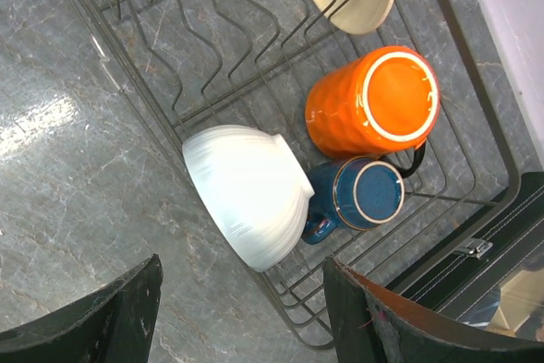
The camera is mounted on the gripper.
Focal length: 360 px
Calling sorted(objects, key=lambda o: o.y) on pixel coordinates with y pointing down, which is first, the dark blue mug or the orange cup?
the orange cup
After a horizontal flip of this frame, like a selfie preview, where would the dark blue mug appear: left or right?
left
